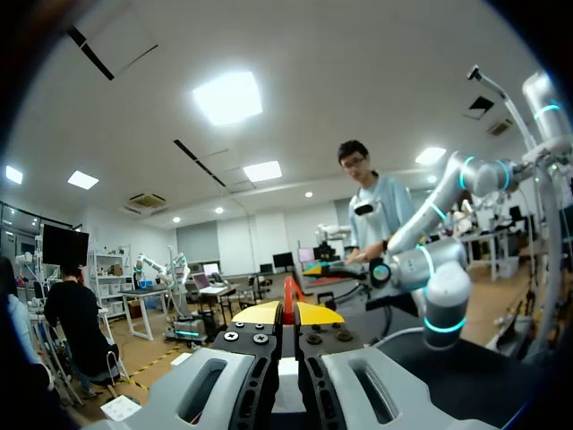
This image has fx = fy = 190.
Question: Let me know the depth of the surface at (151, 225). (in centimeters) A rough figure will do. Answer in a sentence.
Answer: Relative to the camera, the surface at (151, 225) sits at a depth of 450 cm.

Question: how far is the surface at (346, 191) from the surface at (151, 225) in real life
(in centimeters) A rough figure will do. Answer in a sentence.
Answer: The surface at (346, 191) lies at a distance from the surface at (151, 225) of about 563 cm.

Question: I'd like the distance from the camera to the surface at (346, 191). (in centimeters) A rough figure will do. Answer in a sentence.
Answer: The surface at (346, 191) has a depth from the camera of 474 cm.

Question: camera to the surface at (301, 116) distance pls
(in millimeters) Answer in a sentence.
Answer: The surface at (301, 116) is at a depth of 2058 mm.

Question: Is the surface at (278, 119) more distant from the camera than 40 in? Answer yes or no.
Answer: Yes

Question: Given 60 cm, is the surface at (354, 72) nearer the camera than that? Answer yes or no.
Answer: No

